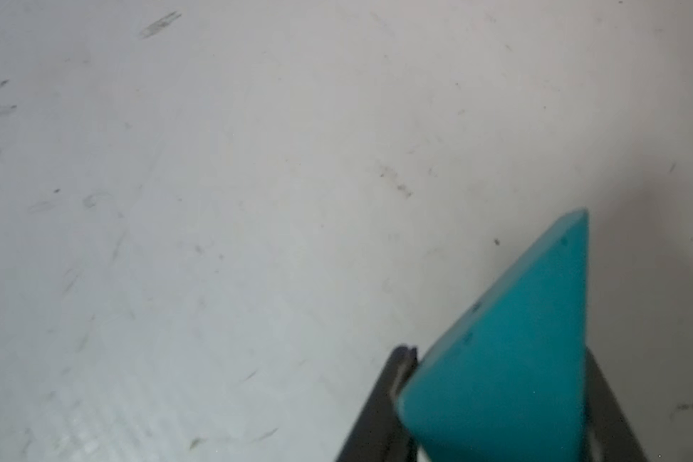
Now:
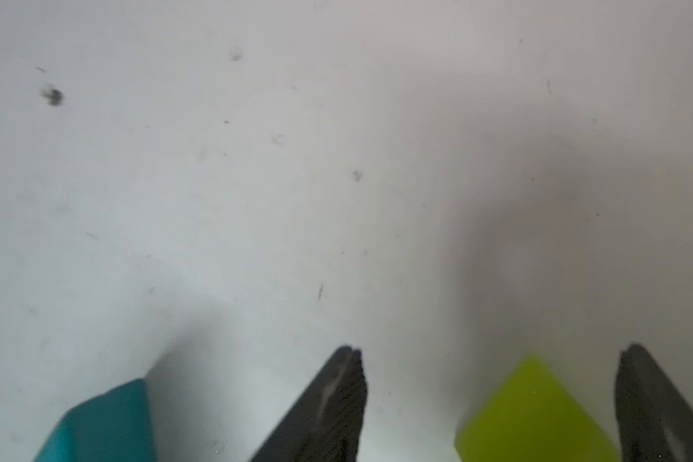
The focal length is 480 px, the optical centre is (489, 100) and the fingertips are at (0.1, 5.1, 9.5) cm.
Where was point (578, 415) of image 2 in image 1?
out of view
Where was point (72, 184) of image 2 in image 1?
[500, 3]
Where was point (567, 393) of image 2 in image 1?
out of view
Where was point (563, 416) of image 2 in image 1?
out of view
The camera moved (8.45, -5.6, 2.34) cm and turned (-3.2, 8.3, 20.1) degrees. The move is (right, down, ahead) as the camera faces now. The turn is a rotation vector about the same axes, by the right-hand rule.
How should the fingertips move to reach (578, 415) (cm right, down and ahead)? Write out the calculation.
In image 1: out of view, so can't triangulate
Depth: about 12.2 cm
Right of the camera: about 2.3 cm
Down from the camera: about 7.5 cm
From the fingertips = (right, down, depth) - fingertips = (2.3, 7.5, 12.2) - (0.1, 5.1, 9.5) = (2.2, 2.4, 2.7) cm
Between the fingers? no
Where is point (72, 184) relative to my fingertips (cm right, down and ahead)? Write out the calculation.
In image 1: (500, 3)
Lens distortion: small
Corrected for the turn = (500, 3) rotated by (3.2, -8.3, -20.1) degrees = (391, -12)
Disparity in x = 391 - 72 = 319 px
Pixels from centre = 391 - 489 = -98 px
Depth = (focal length * move right - pixels from centre * move ahead) / disparity = (480 * 8.45 - (-98) * 2.34) / 319 = (4056 - (-229.32)) / 319 = 4285.32 / 319 = 13.4 cm
Right of the camera: about -11.7 cm
Down from the camera: about 2.2 cm
From the fingertips = (right, down, depth) - fingertips = (-11.7, 2.2, 13.4) - (0.1, 5.1, 9.5) = (-11.8, -2.9, 3.9) cm
Between the fingers? no
